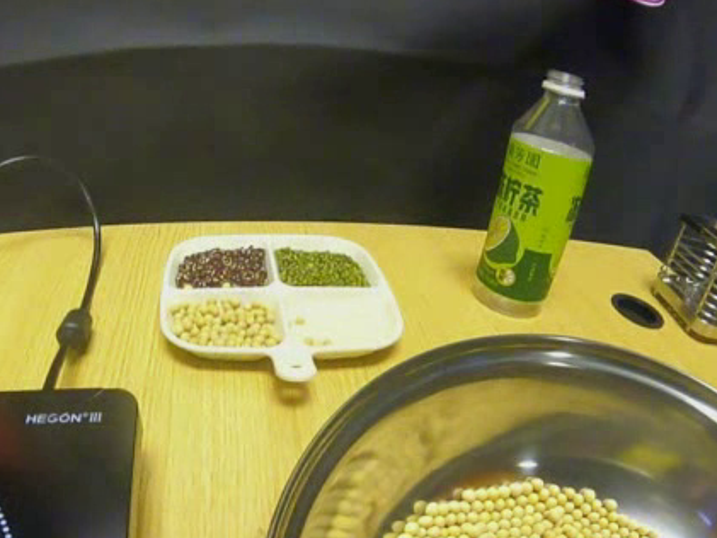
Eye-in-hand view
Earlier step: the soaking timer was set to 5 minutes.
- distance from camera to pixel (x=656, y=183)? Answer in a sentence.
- It's about 26.7 in away.
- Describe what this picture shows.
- A wooden table holds a divided white dish of beans, a bottle with a green label, a black device with a cable, a metal rack and a large shiny metal bowl with pale round beans in it.
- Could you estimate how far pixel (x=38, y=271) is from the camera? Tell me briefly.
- Roughly 14.9 in.
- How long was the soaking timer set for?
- 5 minutes
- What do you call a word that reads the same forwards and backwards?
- A palindrome
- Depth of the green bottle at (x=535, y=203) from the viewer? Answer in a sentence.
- It's roughly 13.9 in from the lens.
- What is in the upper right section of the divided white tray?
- Small green beans are in the upper right section of the tray.
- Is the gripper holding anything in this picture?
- No gripper can be seen in the picture, and nothing appears to be held.
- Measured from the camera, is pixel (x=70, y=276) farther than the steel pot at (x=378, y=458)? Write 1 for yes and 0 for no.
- 1
